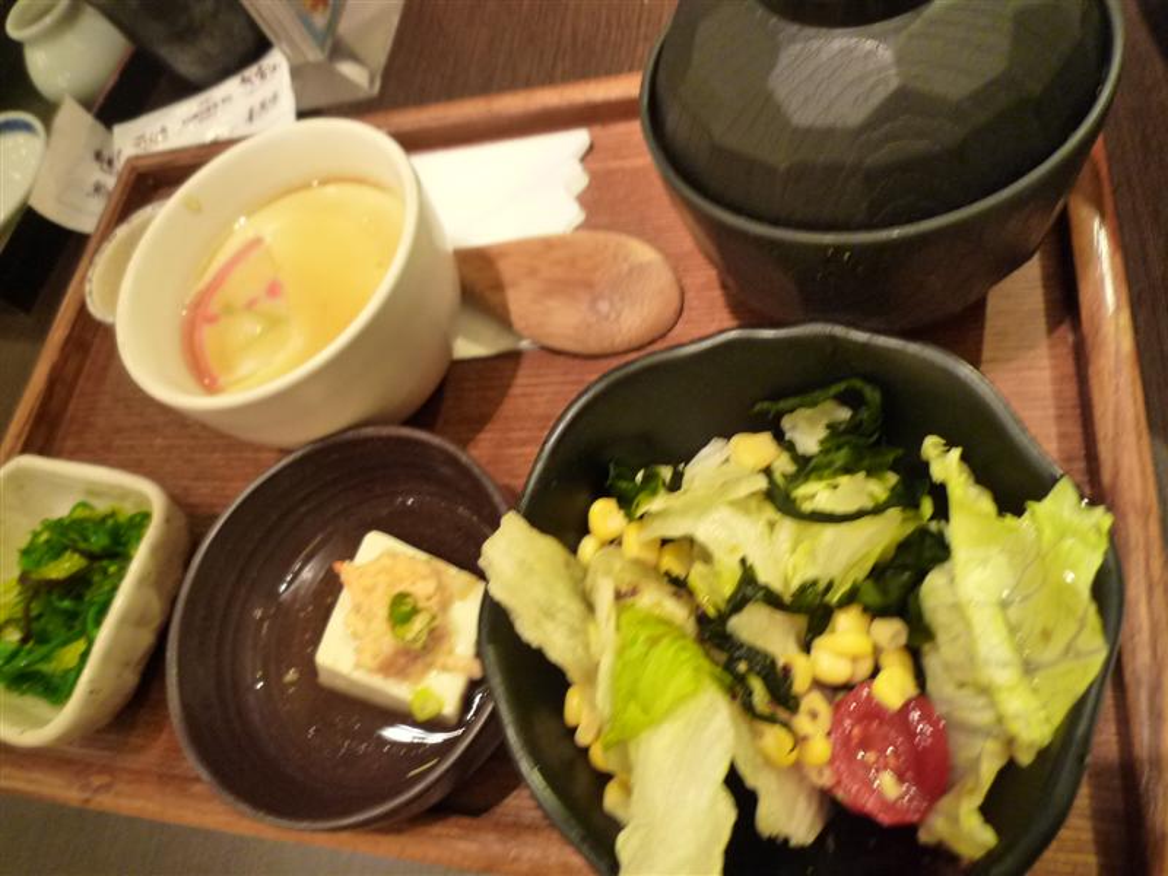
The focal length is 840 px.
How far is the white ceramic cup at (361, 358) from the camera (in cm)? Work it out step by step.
Edge pixels: (119, 286), (459, 286)
True size ≈ 10.3 cm
Size in pixels = 459 - 119 = 340 px
Depth = focal length × true size / size in pixels = 840 × 10.3 / 340 = 25.4 cm
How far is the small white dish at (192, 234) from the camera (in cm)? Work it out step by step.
Edge pixels: (120, 283), (460, 283)
True size ≈ 10.3 cm
Size in pixels = 460 - 120 = 340 px
Depth = focal length × true size / size in pixels = 840 × 10.3 / 340 = 25.4 cm
